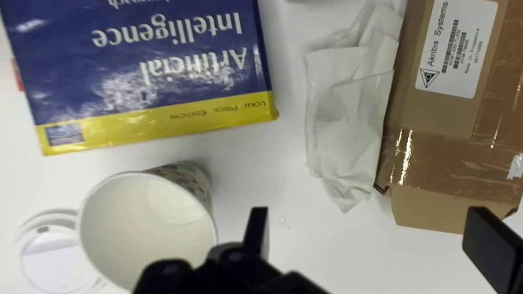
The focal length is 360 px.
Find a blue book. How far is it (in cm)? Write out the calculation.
Location: (143, 70)
Edge pixels: (21, 77), (263, 42)
Size in pixels = √((263 - 21)² + (77 - 42)²) = 245 px
Physical size ≈ 18.0 cm
Distance = focal length × physical size / size in pixels = 360 × 18.0 / 245 = 26.4 cm
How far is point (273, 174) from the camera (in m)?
0.355
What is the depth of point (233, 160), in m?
0.347
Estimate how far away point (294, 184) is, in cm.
36.0
